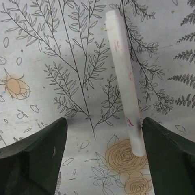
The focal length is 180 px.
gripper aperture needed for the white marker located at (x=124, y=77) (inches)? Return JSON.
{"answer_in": 0.5}

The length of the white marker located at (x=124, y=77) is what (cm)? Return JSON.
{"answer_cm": 12.2}

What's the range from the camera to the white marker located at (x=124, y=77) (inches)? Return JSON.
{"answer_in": 5.3}

